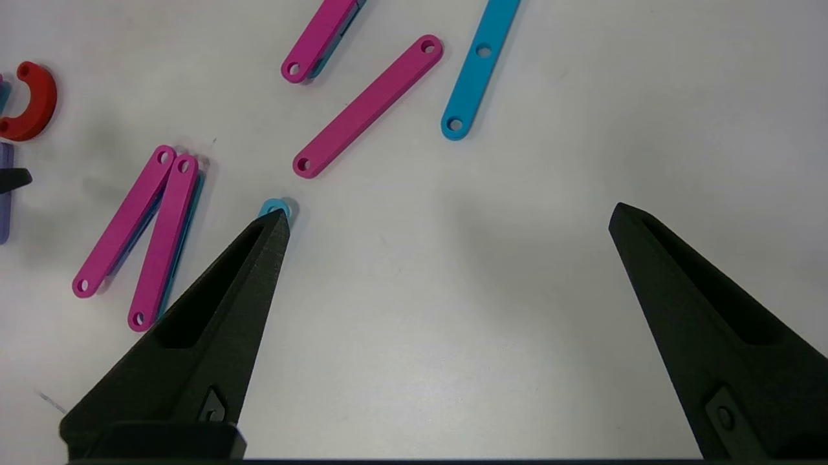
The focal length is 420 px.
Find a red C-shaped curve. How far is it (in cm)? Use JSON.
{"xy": [21, 126], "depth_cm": 34.5}
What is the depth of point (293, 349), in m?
0.273
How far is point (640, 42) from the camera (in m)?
0.249
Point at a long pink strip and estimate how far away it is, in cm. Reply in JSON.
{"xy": [147, 296], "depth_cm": 29.2}
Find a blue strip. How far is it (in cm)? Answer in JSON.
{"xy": [487, 59], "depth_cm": 26.2}
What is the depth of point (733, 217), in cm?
22.6
